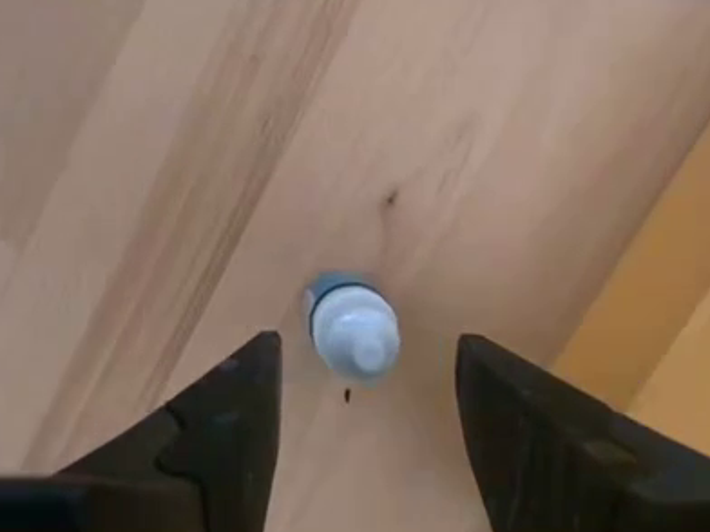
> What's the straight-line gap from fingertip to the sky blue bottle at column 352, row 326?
~1.0 cm.
